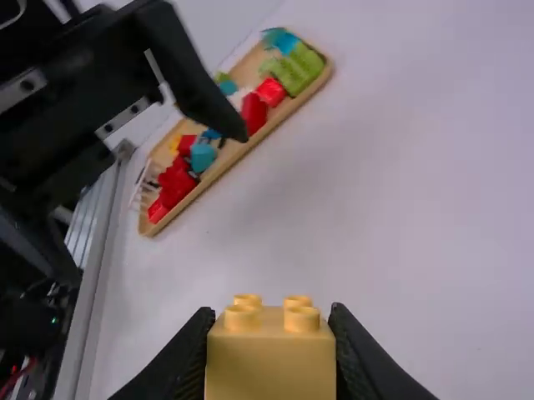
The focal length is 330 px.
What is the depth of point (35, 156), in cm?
17.2
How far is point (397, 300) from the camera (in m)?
0.22
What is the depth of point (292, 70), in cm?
43.4
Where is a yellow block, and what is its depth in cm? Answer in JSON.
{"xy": [269, 353], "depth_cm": 7.8}
